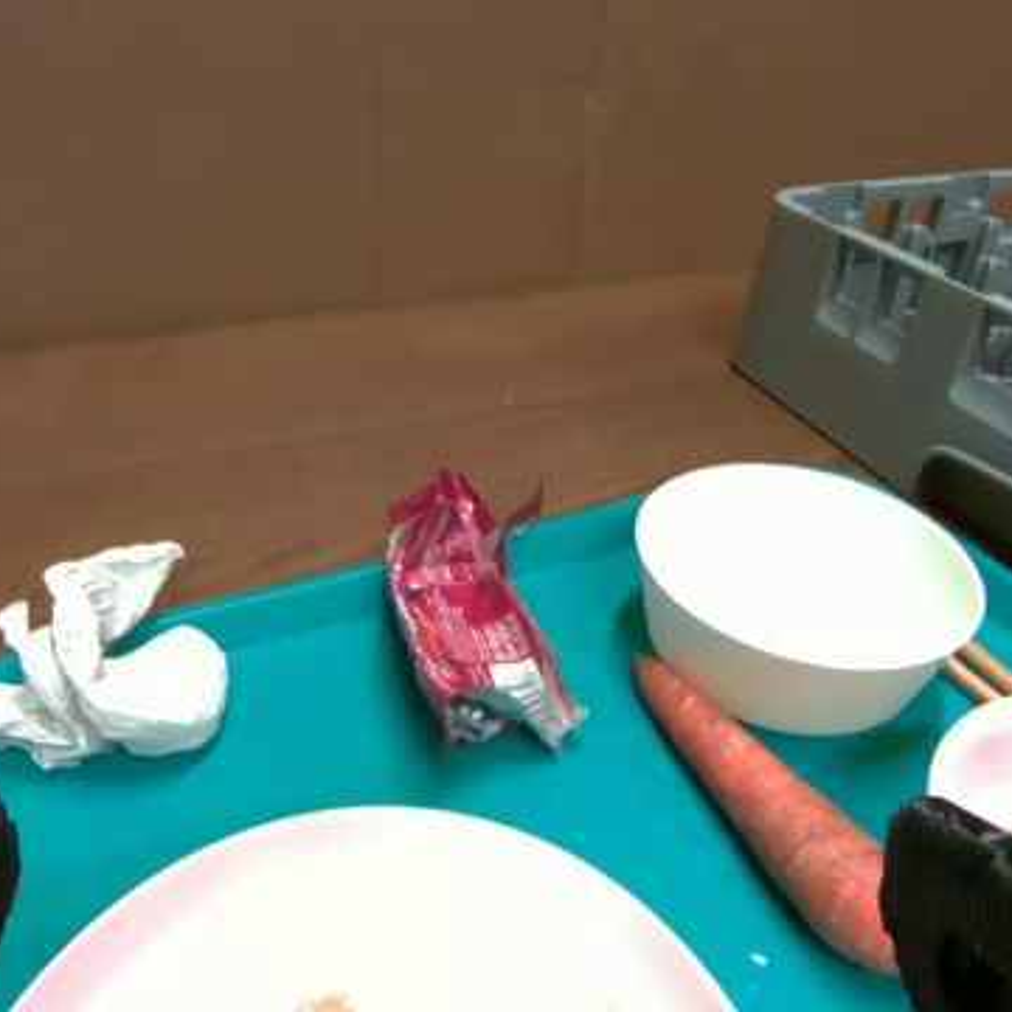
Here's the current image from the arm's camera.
Distance (the tray at (327, 743), the white plate at (403, 909)) - 74 millimeters
the bowl at (816, 594) measured width - 113 millimeters
the red crinkled snack wrapper depth - 292 millimeters
